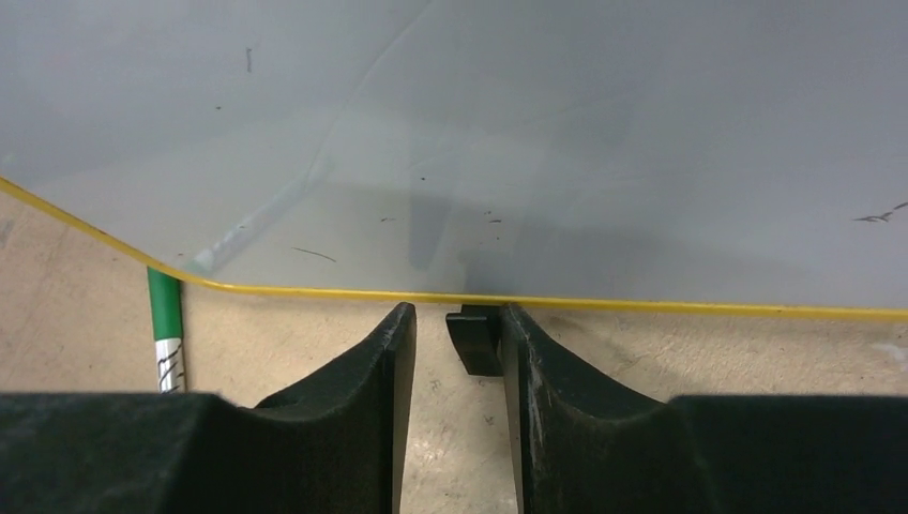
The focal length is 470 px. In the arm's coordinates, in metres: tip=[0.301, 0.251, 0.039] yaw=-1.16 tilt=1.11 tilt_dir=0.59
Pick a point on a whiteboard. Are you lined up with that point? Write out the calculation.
Whiteboard: at (569, 149)
Spot straight below the gripper: (456, 345)
Error right in the image ≈ 0.044 m
Error up in the image ≈ 0.033 m
Image right, in the arm's axes = (cos(yaw), sin(yaw)) = (cos(-1.16), sin(-1.16)) = (0.399, -0.917)
Image up, in the arm's axes = (-sin(yaw), cos(yaw)) = (0.917, 0.399)
Move = error right × image right + error up × image up = 0.044 × (0.399, -0.917) + 0.033 × (0.917, 0.399) = (0.048, -0.027) m
Target = tip + move = (0.301, 0.251) + (0.048, -0.027) = (0.349, 0.224) m
Distance to move = √(0.048² + (-0.027)²) = 0.055 m
Lined up (within 0.02 m)? 0.055 ≥ 0.02, so no
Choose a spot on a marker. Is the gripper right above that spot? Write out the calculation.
Marker: at (171, 331)
Spot straight below the gripper: (456, 345)
Error right in the image ≈ -0.143 m
Error up in the image ≈ 0.011 m
Image right, in the arm's axes = (cos(yaw), sin(yaw)) = (cos(-1.16), sin(-1.16)) = (0.399, -0.917)
Image up, in the arm's axes = (-sin(yaw), cos(yaw)) = (0.917, 0.399)
Move = error right × image right + error up × image up = -0.143 × (0.399, -0.917) + 0.011 × (0.917, 0.399) = (-0.047, 0.136) m
Target = tip + move = (0.301, 0.251) + (-0.047, 0.136) = (0.254, 0.387) m
Distance to move = √((-0.047)² + 0.136²) = 0.144 m
Lined up (within 0.02 m)? 0.144 ≥ 0.02, so no
